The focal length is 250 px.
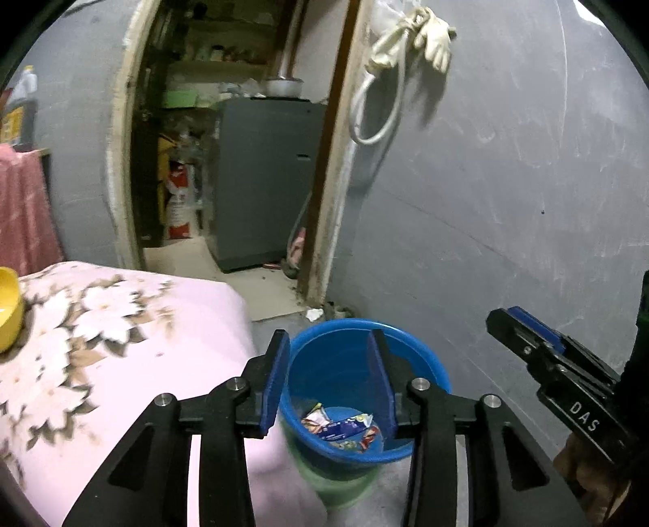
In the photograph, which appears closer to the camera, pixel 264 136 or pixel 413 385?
pixel 413 385

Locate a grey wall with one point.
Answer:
(506, 182)

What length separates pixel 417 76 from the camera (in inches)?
22.25

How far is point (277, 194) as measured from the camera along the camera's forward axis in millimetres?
1123

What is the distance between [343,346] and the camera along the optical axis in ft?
1.51

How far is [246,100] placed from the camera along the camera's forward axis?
2.633 feet

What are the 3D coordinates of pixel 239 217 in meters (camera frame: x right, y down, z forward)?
(-0.401, -0.257, 1.085)

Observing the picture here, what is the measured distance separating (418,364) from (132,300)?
46.1 centimetres

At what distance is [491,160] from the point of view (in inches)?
18.25

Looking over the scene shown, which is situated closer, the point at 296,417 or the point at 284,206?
the point at 296,417

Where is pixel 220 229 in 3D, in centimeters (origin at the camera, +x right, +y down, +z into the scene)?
(-48.6, -20.2, 106.5)

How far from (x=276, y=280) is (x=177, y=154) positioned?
1.02 m

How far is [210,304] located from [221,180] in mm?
809

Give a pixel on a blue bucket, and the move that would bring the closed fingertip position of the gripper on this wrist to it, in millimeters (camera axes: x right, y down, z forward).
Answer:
(349, 365), offset (49, 157, 359)

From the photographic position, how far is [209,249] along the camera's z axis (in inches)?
53.54

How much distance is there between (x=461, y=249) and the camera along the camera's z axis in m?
0.59

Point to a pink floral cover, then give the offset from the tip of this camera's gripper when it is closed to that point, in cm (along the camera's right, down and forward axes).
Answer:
[121,344], offset (-23.7, 4.9, 7.7)

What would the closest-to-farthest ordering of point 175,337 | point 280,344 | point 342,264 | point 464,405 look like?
1. point 464,405
2. point 280,344
3. point 175,337
4. point 342,264

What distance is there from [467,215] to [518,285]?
22.3 cm

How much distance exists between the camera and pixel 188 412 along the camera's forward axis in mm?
64
